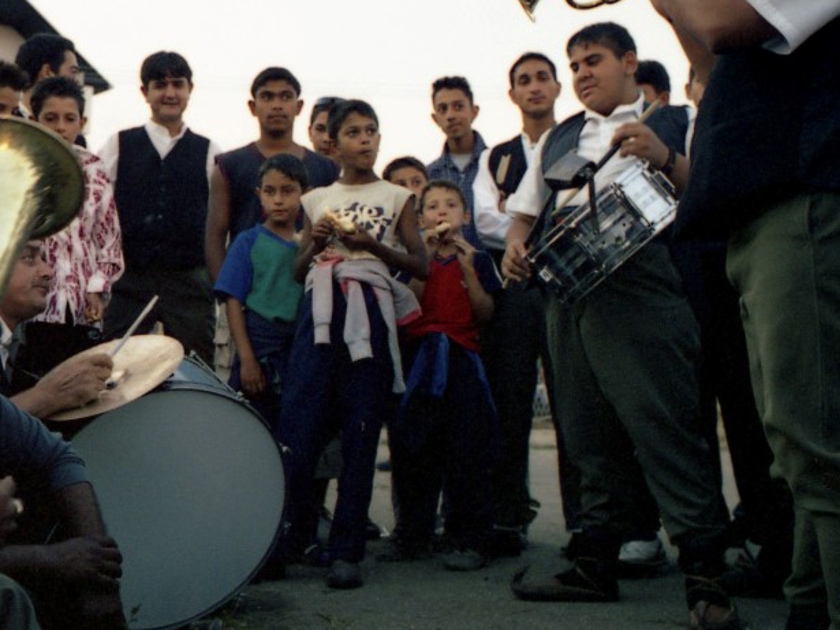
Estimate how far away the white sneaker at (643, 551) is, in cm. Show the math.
Edges: (619, 555), (667, 555)
True size across the view ≈ 18.4 cm
Size in pixels = 667 − 619 = 48 px
Focal length ≈ 1240 px
Distance from the camera = focal length × true size / size in pixels = 1240 × 18.4 / 48 = 475.3 cm
